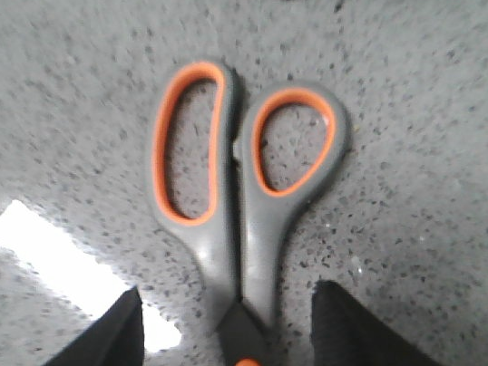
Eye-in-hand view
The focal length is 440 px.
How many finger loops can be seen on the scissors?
Two
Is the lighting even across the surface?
No, there is a bright glare on the lower left while other areas are darker.
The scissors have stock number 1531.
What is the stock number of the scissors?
1531
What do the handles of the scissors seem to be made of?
Plastic, perhaps with rubbery inserts
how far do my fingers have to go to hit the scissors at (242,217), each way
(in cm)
0.4 cm to the right / 0.6 cm up / 5.3 cm forward.
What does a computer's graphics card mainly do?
It processes and produces the images shown on the screen.
